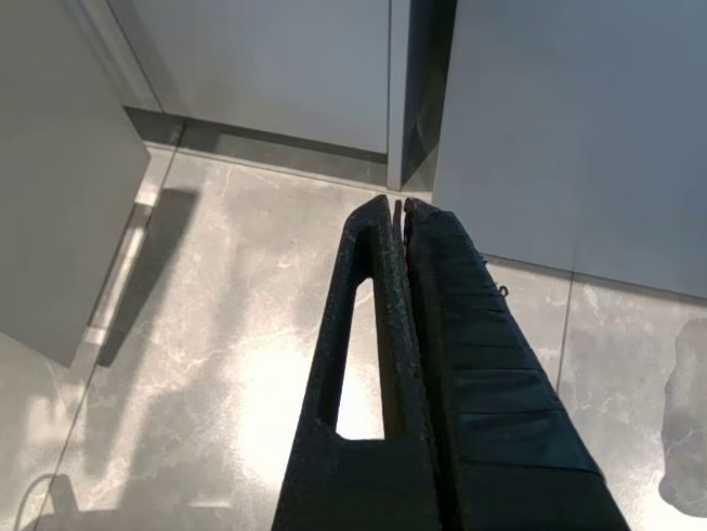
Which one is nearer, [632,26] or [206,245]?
[632,26]

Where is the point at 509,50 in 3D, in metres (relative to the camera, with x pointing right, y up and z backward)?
(0.115, 0.161, -0.517)

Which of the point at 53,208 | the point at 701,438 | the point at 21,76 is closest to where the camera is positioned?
the point at 21,76

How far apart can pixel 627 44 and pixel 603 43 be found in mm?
16

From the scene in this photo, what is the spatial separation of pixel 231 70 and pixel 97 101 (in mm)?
145

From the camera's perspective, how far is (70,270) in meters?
0.741

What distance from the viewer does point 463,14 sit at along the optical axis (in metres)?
0.496

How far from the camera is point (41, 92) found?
626mm

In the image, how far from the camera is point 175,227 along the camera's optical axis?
35.19 inches

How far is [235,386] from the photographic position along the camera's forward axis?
82.8cm

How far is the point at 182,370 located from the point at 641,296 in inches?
21.99

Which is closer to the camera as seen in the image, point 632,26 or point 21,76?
point 632,26

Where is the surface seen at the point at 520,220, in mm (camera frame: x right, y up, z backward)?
(178, 49, -755)

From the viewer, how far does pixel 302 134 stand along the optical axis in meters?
0.832

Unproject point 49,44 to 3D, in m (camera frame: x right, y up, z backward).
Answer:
(-0.279, 0.201, -0.622)

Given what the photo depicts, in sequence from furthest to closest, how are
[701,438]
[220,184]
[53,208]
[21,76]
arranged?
[220,184]
[701,438]
[53,208]
[21,76]

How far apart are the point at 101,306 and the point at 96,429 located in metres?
0.151

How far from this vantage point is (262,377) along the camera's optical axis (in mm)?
829

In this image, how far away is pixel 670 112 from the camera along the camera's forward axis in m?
0.533

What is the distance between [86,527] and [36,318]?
0.866 feet

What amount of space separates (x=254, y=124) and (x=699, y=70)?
0.506 meters

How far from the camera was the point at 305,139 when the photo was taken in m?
0.907

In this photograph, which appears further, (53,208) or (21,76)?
(53,208)
